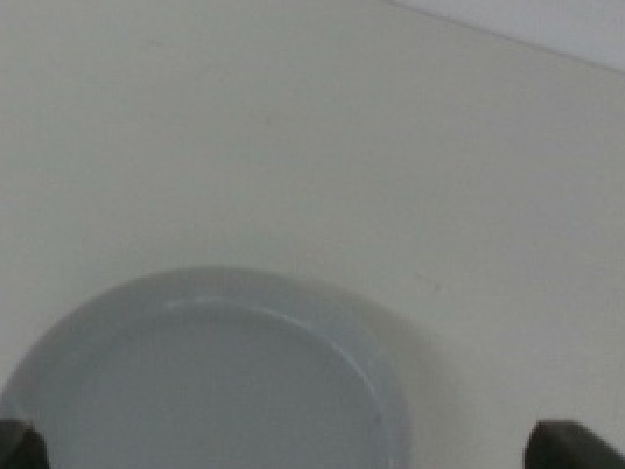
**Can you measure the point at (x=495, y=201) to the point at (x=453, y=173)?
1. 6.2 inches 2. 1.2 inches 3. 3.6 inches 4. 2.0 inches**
2

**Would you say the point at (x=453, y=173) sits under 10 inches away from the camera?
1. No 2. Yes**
1

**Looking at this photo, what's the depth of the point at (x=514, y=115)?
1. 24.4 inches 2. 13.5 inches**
1

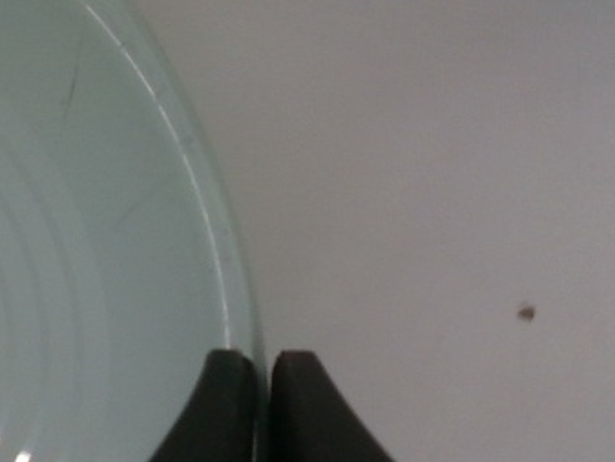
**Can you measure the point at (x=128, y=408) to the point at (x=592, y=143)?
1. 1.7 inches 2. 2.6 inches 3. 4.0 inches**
3

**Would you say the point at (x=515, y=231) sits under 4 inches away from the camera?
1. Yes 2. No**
2

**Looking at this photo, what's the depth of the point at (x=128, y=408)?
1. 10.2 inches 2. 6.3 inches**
2

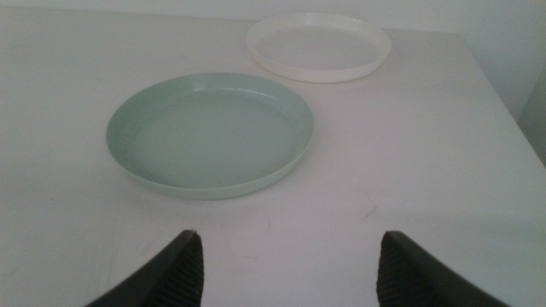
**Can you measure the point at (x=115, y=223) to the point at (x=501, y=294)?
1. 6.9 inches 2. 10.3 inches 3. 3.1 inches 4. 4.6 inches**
2

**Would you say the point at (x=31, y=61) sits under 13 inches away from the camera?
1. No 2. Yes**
1

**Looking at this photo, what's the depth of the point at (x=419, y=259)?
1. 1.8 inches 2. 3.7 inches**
2

